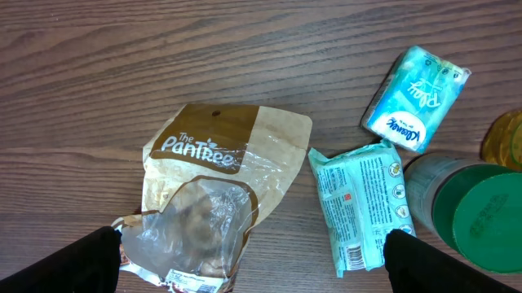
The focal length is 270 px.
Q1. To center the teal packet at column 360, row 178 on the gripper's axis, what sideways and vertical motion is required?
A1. 8.4 centimetres to the right / 4.6 centimetres down

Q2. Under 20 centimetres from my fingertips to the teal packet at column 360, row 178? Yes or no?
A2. yes

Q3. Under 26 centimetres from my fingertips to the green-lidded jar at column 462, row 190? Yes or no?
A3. yes

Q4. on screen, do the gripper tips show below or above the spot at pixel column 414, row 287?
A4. above

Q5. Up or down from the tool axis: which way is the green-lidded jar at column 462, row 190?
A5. down

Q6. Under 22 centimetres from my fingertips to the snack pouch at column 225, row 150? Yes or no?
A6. yes

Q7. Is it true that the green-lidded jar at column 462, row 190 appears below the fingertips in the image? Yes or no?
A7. no

